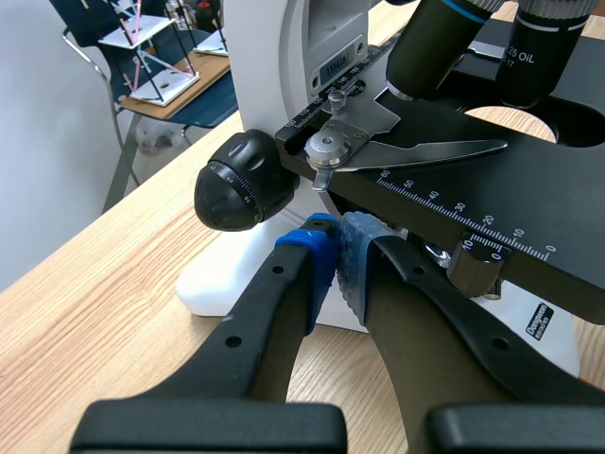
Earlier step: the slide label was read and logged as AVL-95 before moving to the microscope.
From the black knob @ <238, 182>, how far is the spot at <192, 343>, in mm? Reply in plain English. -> Roughly 164 mm.
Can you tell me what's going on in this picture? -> A black gripper with blue fingertips is closed in front of a microscope that stands on a wooden table, with a chair in the background.
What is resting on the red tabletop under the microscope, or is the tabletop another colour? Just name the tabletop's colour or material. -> Wooden
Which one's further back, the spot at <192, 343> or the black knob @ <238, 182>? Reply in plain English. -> The spot at <192, 343>, I'd say.
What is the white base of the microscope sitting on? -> A light wooden table
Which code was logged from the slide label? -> AVL-95
